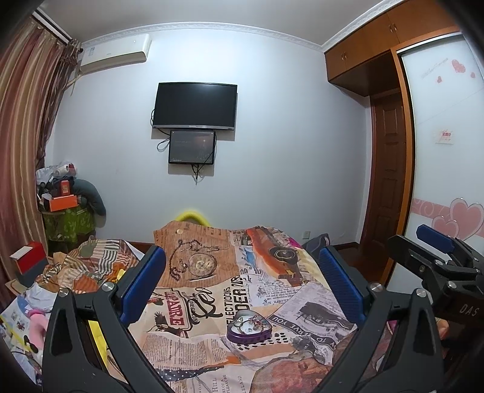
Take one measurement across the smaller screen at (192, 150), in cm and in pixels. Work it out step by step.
Physical size ≈ 29.8 cm
Edges: (192, 130), (192, 165)
Apparent size = 165 - 130 = 35 px
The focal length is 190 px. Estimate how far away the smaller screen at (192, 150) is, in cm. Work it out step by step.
Distance = focal length · physical size / apparent size = 190 · 29.8 / 35 = 161.8 cm
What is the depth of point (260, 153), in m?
1.702
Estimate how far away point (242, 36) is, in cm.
145.6
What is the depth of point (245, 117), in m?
1.619
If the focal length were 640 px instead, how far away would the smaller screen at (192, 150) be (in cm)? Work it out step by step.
Distance = focal length · physical size / apparent size = 640 · 29.8 / 35 = 544.9 cm
